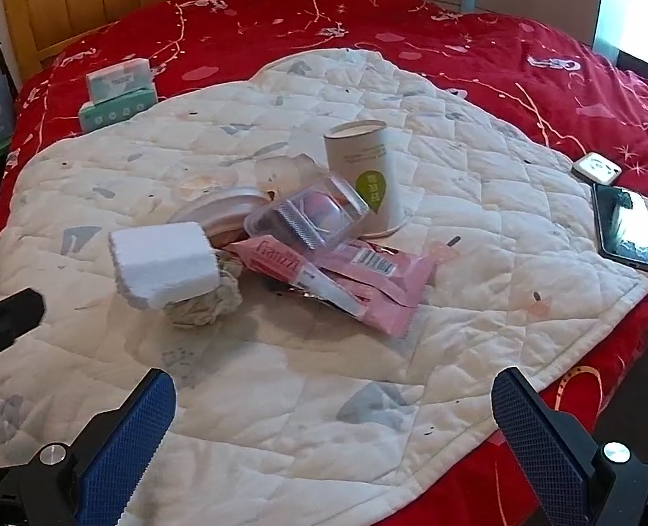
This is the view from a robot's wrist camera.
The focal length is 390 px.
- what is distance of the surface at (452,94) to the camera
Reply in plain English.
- The surface at (452,94) sits about 0.636 m away.
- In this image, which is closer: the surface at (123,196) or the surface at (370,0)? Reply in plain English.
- Going with the surface at (123,196).
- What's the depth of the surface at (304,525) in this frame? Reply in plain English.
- 0.165 m or so.
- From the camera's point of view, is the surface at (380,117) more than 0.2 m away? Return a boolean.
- true
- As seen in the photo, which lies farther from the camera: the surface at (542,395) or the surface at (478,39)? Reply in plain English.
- Probably the surface at (478,39).
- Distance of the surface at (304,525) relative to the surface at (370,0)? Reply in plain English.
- About 1.688 m apart.
